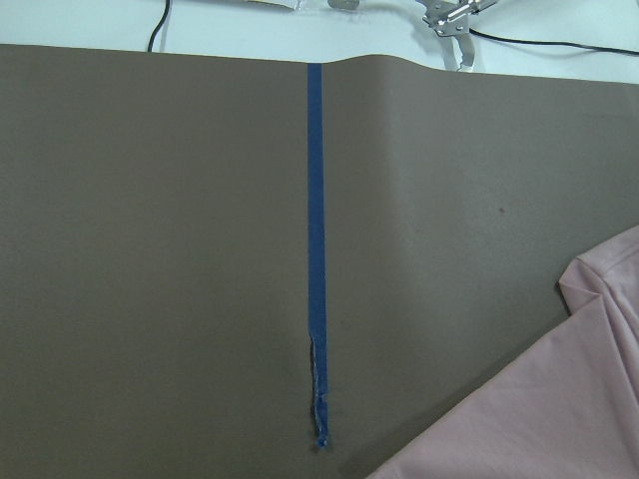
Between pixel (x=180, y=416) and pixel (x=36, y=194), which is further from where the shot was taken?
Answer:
pixel (x=36, y=194)
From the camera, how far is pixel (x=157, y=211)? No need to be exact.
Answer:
28 cm
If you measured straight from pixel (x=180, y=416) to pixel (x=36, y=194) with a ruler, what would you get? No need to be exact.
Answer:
16 cm
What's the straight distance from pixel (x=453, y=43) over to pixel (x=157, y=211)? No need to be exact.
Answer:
37 cm
